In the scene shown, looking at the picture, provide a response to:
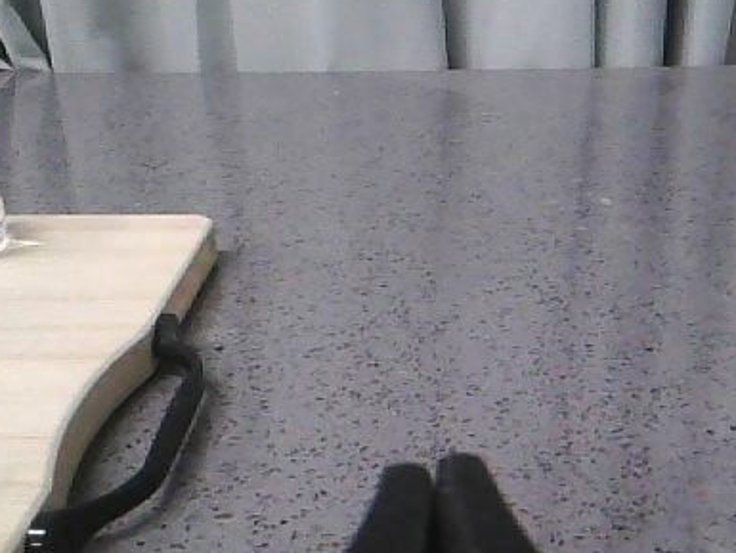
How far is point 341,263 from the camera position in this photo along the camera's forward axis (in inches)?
15.30

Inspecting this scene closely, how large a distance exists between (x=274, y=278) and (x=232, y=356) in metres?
0.061

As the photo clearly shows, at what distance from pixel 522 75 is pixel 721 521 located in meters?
0.489

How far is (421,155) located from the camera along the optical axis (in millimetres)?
514

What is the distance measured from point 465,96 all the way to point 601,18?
140 millimetres

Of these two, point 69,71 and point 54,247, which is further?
point 69,71

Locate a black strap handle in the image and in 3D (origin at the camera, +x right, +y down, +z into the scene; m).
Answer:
(129, 450), at (-0.068, 0.050, 0.277)

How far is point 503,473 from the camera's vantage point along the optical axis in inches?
10.09

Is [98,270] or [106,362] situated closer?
[106,362]

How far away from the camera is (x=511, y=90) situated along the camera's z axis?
2.090 feet

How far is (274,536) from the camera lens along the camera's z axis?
0.239m

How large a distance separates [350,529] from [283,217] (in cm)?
22.2

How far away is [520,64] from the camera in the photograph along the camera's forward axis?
697mm

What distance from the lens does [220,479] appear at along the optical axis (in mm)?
262

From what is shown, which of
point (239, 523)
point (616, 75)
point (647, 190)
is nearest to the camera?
point (239, 523)

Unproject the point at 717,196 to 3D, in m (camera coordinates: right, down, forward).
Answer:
(0.170, -0.039, 0.443)

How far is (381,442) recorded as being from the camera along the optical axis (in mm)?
272

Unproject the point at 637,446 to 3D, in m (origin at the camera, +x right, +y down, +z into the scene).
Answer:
(0.078, 0.049, 0.265)
